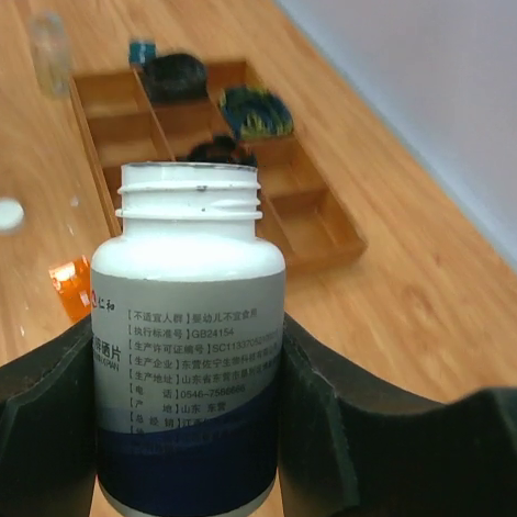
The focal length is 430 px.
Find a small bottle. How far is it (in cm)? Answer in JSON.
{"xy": [51, 48], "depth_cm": 54.0}
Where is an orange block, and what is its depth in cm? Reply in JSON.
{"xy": [70, 277], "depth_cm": 42.0}
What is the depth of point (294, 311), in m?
0.461
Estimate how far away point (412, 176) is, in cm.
60.6
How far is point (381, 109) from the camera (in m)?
0.682
